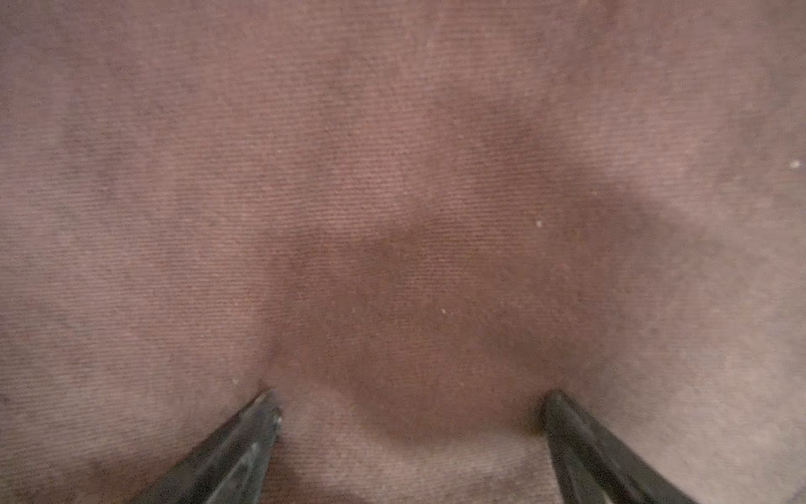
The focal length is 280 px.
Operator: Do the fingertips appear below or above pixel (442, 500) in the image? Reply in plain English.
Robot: In the image, the fingertips are above pixel (442, 500).
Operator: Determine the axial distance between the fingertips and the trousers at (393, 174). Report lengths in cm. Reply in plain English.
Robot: The remaining forward travel before the fingers are even with the trousers at (393, 174) is 3 cm.
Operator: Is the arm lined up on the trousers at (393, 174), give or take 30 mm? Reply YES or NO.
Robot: NO
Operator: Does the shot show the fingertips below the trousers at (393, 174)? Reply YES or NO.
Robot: YES.
